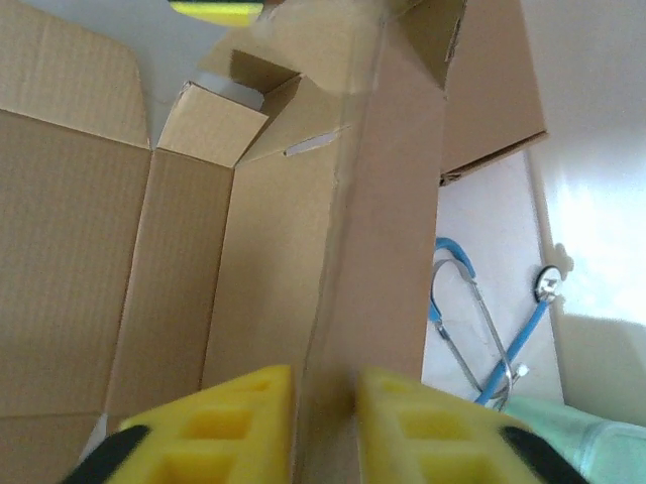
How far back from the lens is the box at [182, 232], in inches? 8.8 inches.
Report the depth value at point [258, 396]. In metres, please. Roughly 0.075 metres from the viewpoint.
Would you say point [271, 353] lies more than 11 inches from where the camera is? No
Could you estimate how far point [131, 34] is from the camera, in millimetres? About 214 millimetres.
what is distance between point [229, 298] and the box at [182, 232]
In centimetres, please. Approximately 4.7 centimetres.
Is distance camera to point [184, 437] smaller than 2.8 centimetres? No
